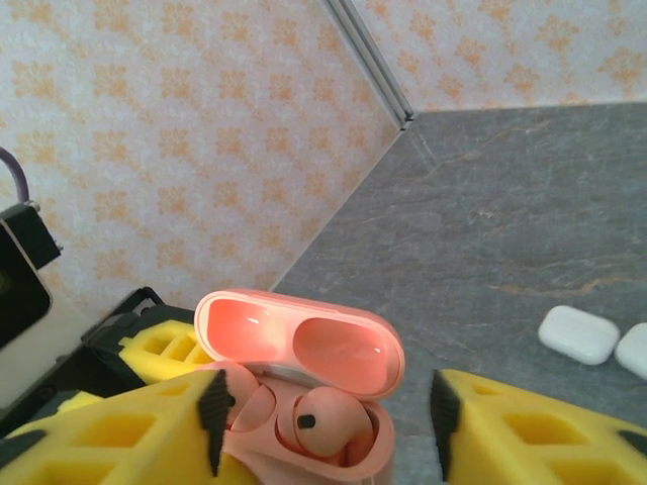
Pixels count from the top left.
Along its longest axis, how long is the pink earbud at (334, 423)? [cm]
approximately 2.0 cm
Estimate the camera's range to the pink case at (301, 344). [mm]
approximately 100 mm
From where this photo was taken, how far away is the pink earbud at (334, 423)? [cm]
approximately 8.9 cm
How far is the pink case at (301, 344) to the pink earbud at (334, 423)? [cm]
approximately 2.1 cm
